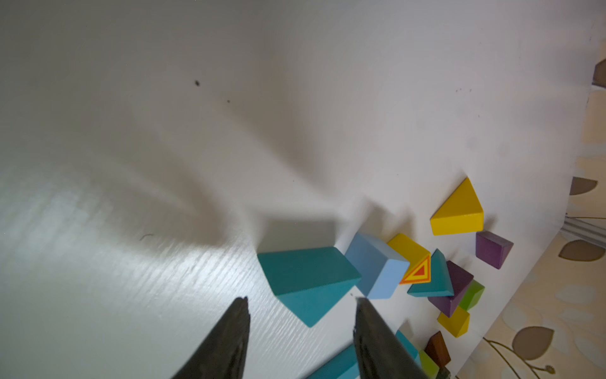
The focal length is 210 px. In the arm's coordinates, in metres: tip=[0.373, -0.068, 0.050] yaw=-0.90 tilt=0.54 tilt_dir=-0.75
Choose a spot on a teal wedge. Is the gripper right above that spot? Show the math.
Teal wedge: at (308, 282)
Where the gripper would land: (293, 295)
Gap right in the image ≈ 0.009 m
Gap up in the image ≈ 0.000 m
Image right, in the arm's axes = (cos(yaw), sin(yaw)) = (cos(-0.90), sin(-0.90)) = (0.622, -0.783)
Image up, in the arm's axes = (-sin(yaw), cos(yaw)) = (0.783, 0.622)
Move = gap right * image right + gap up * image up = 0.009 * (0.622, -0.783) + 0.000 * (0.783, 0.622) = (0.006, -0.007) m
New position = tip + move = (0.373, -0.068) + (0.006, -0.007) = (0.379, -0.075) m
Length of the move = sqrt(0.006^2 + (-0.007)^2) = 0.009 m
Lined up (within 0.02 m)? 0.009 < 0.02, so yes
